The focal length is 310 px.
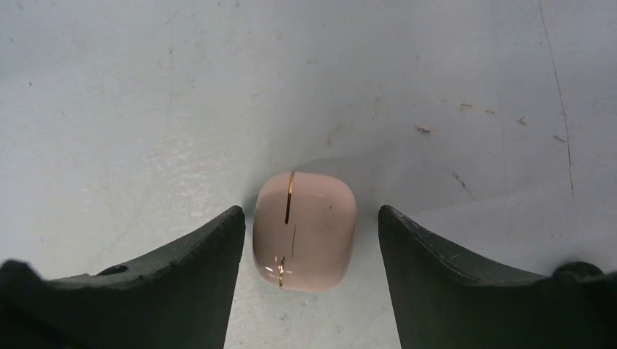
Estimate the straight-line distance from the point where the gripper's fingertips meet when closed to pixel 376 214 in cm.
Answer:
3.2

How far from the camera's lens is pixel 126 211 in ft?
0.51

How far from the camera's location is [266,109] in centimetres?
14.4

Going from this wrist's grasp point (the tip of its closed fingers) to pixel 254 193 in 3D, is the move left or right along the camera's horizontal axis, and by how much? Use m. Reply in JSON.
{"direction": "left", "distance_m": 0.027}

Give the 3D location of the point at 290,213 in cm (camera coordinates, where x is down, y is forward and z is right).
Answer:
(1.6, 12.8, -0.8)

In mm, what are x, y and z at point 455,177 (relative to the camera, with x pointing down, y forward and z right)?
(1, 147, 68)

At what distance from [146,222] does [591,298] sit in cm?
16.6

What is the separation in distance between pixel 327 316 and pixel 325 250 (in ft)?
0.17

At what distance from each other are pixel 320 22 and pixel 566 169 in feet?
0.43

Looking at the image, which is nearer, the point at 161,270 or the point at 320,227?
the point at 161,270

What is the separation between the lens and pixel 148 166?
0.494 ft

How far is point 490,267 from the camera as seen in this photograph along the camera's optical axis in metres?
0.07

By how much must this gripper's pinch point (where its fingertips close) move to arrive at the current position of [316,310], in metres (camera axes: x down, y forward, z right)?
(0.052, 0.013, 0.004)

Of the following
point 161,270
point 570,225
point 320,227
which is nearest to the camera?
point 161,270

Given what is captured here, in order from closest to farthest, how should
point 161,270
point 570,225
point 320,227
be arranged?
point 161,270
point 320,227
point 570,225

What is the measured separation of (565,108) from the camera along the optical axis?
0.457ft

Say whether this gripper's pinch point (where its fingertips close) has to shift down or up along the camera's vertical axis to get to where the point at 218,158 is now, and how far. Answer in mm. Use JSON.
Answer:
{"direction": "up", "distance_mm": 26}

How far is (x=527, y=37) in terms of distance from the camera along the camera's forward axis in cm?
13.4

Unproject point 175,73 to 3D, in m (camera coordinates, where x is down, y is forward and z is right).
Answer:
(-0.046, 0.142, -0.062)

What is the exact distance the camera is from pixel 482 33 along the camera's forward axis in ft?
0.44

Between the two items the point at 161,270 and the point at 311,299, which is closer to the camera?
the point at 161,270

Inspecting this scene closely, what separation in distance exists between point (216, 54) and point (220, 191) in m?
0.06

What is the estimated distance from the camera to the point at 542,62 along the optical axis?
136 mm

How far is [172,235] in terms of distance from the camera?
0.16m

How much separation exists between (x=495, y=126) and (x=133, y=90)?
0.549ft

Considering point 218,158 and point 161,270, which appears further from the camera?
point 218,158
